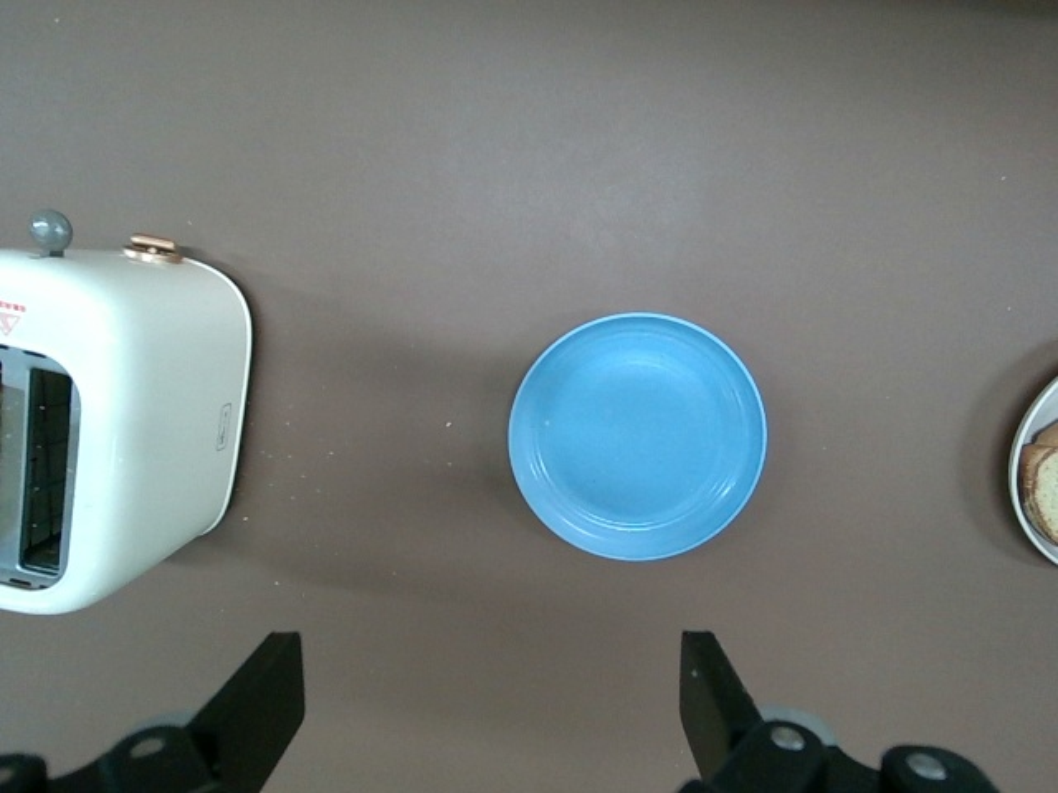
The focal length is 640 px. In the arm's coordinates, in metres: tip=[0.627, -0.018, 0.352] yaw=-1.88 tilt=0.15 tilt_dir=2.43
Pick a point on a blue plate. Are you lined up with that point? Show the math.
Blue plate: pixel (637, 436)
Where the gripper would land: (548, 382)
Gap right in the image ≈ 0.071 m
Gap up in the image ≈ -0.047 m
Image right, in the arm's axes = (cos(yaw), sin(yaw)) = (cos(-1.88), sin(-1.88)) = (-0.304, -0.953)
Image up, in the arm's axes = (-sin(yaw), cos(yaw)) = (0.953, -0.304)
Move = gap right × image right + gap up × image up = 0.071 × (-0.304, -0.953) + (-0.047) × (0.953, -0.304) = (-0.066, -0.053) m
Target = tip + move = (0.627, -0.018) + (-0.066, -0.053) = (0.561, -0.071) m
Distance to move = √((-0.066)² + (-0.053)²) = 0.085 m
Lined up (within 0.02 m)? 0.085 ≥ 0.02, so no
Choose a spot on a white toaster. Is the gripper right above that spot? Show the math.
White toaster: pixel (126, 342)
Where the gripper would land: (548, 382)
Gap right in the image ≈ -0.239 m
Gap up in the image ≈ 0.053 m
Image right, in the arm's axes = (cos(yaw), sin(yaw)) = (cos(-1.88), sin(-1.88)) = (-0.304, -0.953)
Image up, in the arm's axes = (-sin(yaw), cos(yaw)) = (0.953, -0.304)
Move = gap right × image right + gap up × image up = -0.239 × (-0.304, -0.953) + 0.053 × (0.953, -0.304) = (0.123, 0.212) m
Target = tip + move = (0.627, -0.018) + (0.123, 0.212) = (0.750, 0.194) m
Distance to move = √(0.123² + 0.212²) = 0.245 m
Lined up (within 0.02 m)? 0.245 ≥ 0.02, so no
